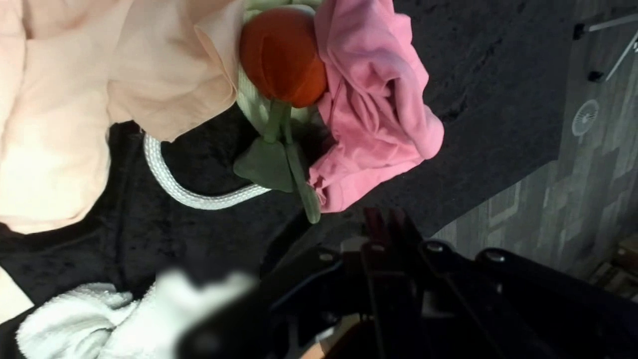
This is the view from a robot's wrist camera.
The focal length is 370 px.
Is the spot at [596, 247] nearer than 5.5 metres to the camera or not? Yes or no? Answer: yes
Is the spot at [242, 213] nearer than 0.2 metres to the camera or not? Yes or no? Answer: no
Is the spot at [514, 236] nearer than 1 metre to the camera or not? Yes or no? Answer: no
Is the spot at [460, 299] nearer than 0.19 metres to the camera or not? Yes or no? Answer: yes
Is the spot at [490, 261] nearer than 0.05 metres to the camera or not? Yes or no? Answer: no
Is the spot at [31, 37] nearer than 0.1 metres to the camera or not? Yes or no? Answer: no
